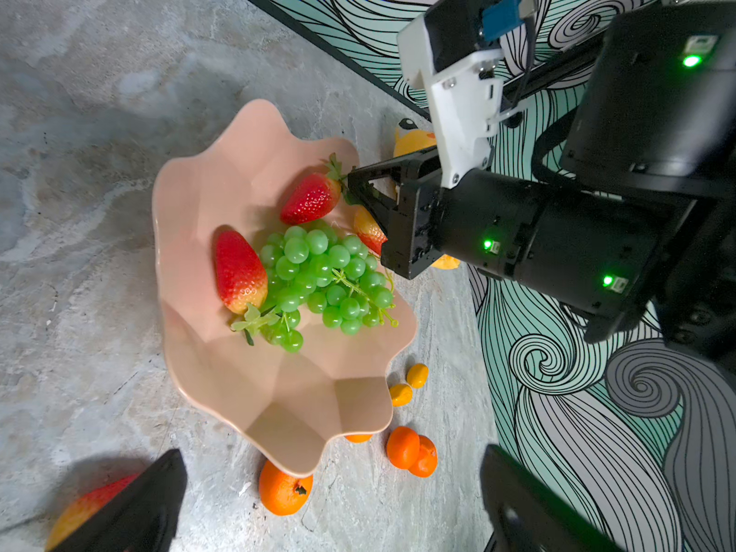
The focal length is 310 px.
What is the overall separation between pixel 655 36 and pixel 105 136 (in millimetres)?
287

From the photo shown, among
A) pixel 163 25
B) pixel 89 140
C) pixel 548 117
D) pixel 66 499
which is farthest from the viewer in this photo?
pixel 548 117

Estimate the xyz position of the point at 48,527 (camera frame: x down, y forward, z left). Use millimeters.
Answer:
(122, 139, 165)

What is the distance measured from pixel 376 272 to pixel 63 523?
9.93 inches

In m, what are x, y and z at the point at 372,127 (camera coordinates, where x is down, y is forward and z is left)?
(-0.201, 0.459, -0.003)

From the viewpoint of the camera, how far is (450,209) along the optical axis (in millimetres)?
209

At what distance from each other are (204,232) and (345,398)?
170 millimetres

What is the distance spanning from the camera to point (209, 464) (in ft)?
0.678

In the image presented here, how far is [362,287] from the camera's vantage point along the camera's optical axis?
0.290 meters

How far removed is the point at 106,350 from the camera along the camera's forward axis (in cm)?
17.0

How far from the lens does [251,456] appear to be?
0.762ft

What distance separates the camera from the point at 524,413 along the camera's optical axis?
2.251 ft

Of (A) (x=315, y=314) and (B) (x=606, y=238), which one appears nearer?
(B) (x=606, y=238)

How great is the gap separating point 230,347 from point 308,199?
12.6 centimetres

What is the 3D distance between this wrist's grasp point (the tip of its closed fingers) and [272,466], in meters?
0.171

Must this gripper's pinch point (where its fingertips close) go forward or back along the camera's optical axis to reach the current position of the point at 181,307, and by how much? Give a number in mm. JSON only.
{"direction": "forward", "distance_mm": 78}

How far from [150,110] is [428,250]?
8.87 inches

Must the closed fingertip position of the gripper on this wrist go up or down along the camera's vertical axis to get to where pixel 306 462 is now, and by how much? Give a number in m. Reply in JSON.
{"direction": "down", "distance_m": 0.060}

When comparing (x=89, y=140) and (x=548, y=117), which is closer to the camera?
(x=89, y=140)

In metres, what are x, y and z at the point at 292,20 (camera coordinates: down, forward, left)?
(-0.300, 0.387, 0.097)

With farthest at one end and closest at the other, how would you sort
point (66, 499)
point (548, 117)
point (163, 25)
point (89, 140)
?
1. point (548, 117)
2. point (163, 25)
3. point (89, 140)
4. point (66, 499)

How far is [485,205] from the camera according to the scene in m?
0.197

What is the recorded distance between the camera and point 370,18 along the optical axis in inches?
16.95

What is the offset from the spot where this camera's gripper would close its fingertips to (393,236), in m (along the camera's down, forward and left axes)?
(-0.078, 0.125, -0.027)

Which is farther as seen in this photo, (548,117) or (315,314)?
(548,117)

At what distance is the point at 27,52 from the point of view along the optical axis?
0.540 ft

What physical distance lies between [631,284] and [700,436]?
0.599 metres
